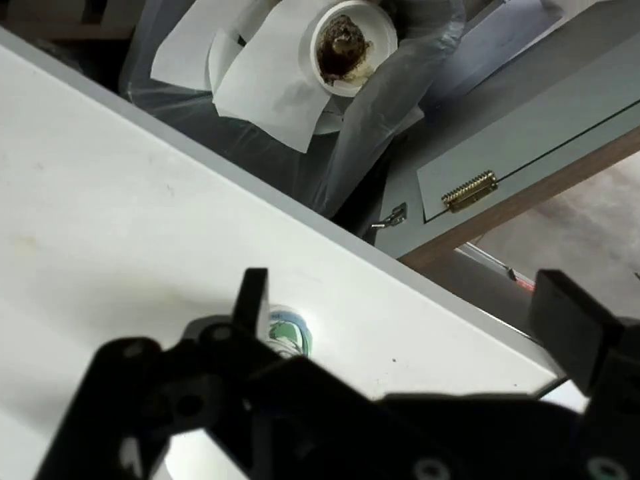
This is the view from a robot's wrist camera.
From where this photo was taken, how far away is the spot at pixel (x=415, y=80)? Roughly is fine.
26 in
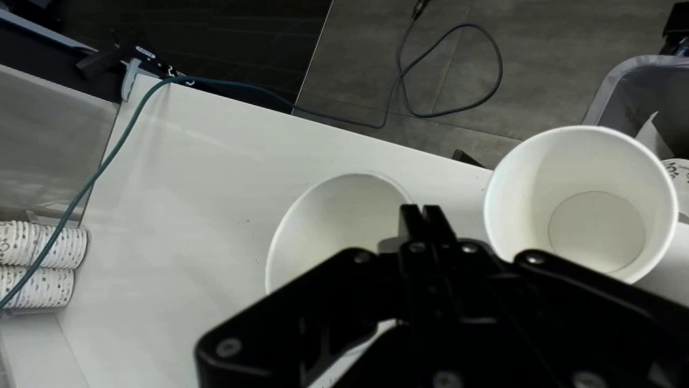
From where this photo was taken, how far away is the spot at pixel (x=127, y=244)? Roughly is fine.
29 in
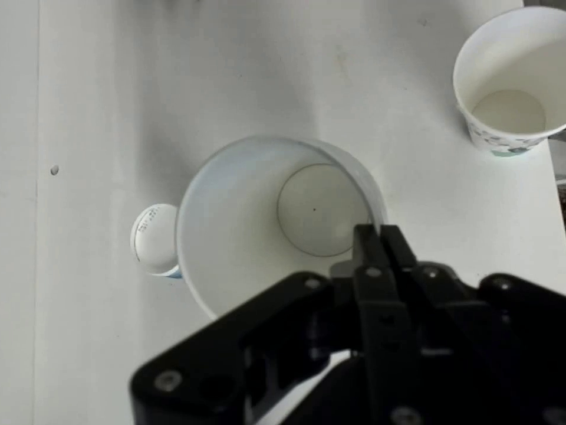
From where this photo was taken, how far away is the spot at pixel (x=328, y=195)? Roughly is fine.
10 in
